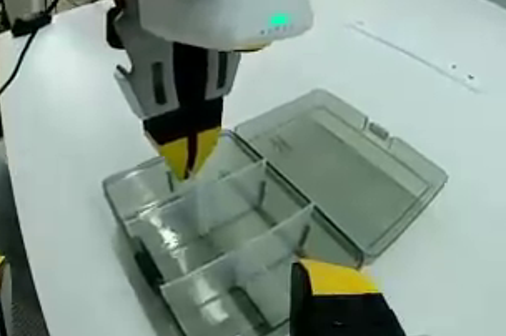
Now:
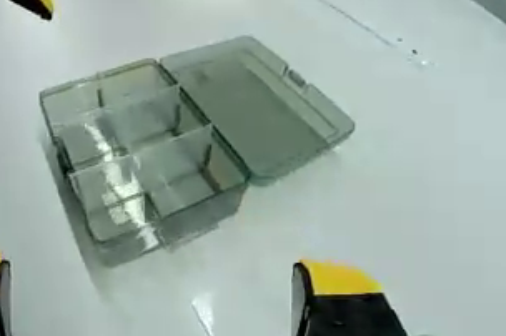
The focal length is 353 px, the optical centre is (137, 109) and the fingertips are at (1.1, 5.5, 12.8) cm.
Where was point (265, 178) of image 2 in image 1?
[372, 255]
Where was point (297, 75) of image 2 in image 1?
[378, 128]
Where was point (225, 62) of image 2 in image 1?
[300, 122]
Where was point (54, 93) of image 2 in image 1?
[118, 180]
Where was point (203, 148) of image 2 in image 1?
[301, 230]
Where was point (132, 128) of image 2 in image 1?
[211, 214]
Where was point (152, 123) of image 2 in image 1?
[234, 206]
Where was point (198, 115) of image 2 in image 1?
[291, 191]
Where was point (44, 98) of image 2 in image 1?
[108, 188]
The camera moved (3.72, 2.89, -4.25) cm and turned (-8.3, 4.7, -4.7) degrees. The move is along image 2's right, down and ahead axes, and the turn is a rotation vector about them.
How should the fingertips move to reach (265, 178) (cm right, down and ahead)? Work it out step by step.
Same point in image 1: (372, 255)
Lens distortion: too large to triangulate
Depth ≈ 23.7 cm
Right of the camera ≈ 9.1 cm
Down from the camera ≈ 5.0 cm
From the fingertips = (right, down, depth) - fingertips = (9.1, 5.0, 23.7) - (1.1, 5.5, 12.8) = (8.0, -0.5, 10.9) cm
Between the fingers? no
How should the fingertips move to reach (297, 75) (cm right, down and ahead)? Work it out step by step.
Same point in image 1: (378, 128)
Lens distortion: too large to triangulate
Depth ≈ 32.0 cm
Right of the camera ≈ 15.6 cm
Down from the camera ≈ -3.3 cm
From the fingertips = (right, down, depth) - fingertips = (15.6, -3.3, 32.0) - (1.1, 5.5, 12.8) = (14.5, -8.8, 19.2) cm
Between the fingers? no
